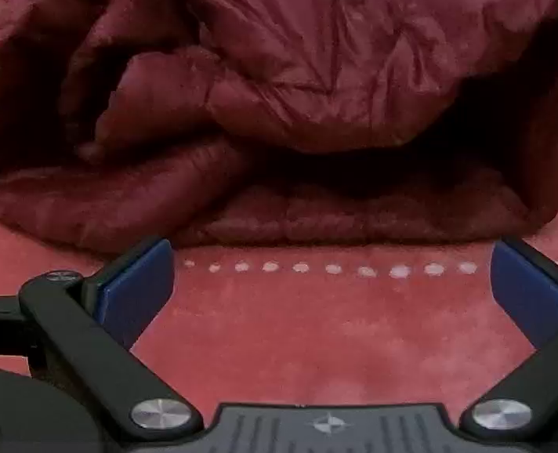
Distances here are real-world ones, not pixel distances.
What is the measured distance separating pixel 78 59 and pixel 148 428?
0.268 meters

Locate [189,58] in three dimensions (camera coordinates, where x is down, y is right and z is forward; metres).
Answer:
(-0.085, -0.048, 0.290)

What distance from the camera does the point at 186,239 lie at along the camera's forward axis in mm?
296

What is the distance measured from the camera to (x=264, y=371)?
22.9 centimetres

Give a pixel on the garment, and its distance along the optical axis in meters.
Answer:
(289, 48), 0.249 meters

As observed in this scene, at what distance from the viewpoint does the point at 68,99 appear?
309 mm

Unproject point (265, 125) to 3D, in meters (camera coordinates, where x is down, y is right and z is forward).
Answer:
(-0.046, -0.006, 0.263)

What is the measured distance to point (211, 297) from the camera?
26.8 centimetres

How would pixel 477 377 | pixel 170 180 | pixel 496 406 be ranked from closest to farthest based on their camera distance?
pixel 496 406, pixel 477 377, pixel 170 180

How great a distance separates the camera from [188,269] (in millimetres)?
286

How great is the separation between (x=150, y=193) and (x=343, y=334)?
0.116m

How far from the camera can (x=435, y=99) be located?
0.758 ft

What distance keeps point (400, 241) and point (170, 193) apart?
0.116 metres

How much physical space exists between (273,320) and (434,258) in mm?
83

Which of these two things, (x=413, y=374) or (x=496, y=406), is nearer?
(x=496, y=406)

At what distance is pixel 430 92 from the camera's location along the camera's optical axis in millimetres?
230

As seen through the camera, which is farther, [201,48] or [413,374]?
[201,48]

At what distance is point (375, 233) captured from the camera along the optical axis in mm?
284
